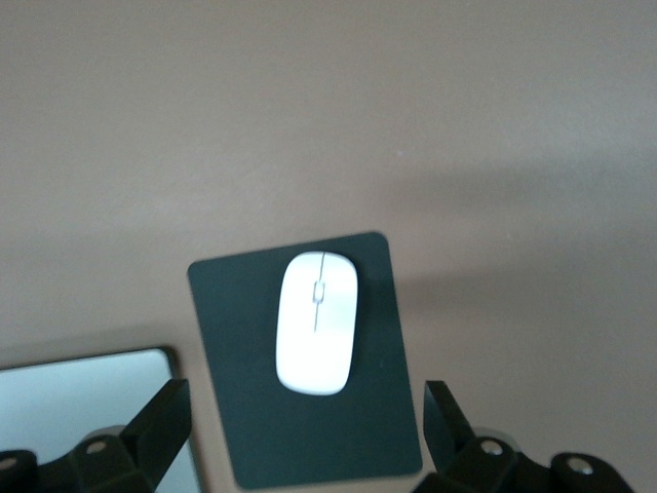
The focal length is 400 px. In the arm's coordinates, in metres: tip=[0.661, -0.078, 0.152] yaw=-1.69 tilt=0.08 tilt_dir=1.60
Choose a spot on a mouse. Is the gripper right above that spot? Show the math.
Mouse: pixel (318, 303)
Going straight down, the gripper lands at: (331, 316)
Error right in the picture ~ -0.009 m
Error up in the picture ~ 0.010 m
Picture right, in the arm's axes = (cos(yaw), sin(yaw)) = (cos(-1.69), sin(-1.69)) = (-0.119, -0.993)
Picture up, in the arm's axes = (-sin(yaw), cos(yaw)) = (0.993, -0.119)
Move = error right * picture right + error up * picture up = -0.009 * (-0.119, -0.993) + 0.010 * (0.993, -0.119) = (0.011, 0.008) m
New position = tip + move = (0.661, -0.078) + (0.011, 0.008) = (0.672, -0.070) m
Distance to move = sqrt(0.011**2 + 0.008**2) = 0.014 m
Lined up (within 0.02 m)? 0.014 < 0.02, so yes
